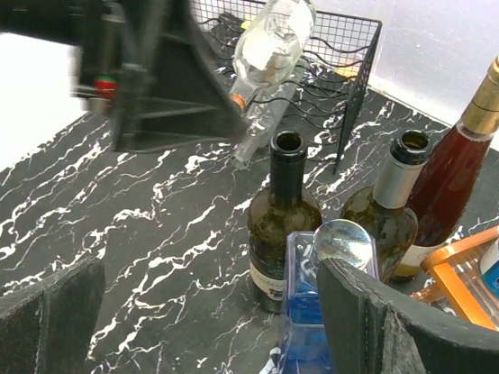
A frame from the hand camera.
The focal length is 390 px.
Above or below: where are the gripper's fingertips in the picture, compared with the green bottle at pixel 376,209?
below
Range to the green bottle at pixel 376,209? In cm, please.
34.6 cm
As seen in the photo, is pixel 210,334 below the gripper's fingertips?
yes
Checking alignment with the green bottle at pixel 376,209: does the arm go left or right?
right
